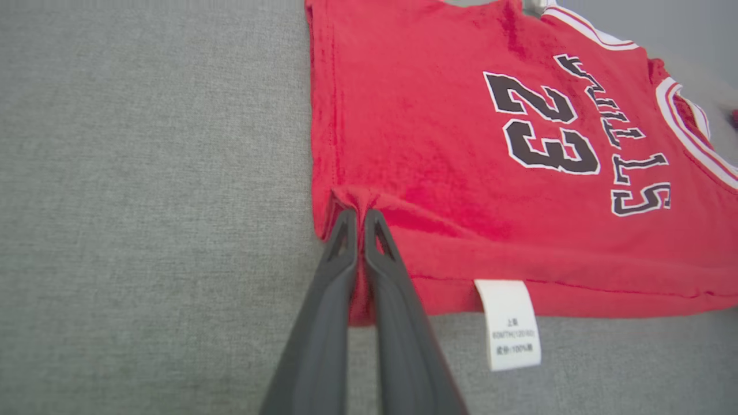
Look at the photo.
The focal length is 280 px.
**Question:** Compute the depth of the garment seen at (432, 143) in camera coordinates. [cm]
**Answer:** 19.5

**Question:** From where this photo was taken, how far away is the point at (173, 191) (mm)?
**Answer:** 149

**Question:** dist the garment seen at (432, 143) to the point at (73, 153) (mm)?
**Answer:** 211

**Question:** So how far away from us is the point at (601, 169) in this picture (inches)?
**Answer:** 8.6

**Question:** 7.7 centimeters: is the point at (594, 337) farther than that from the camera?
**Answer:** yep

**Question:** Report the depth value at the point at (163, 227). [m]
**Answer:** 0.141

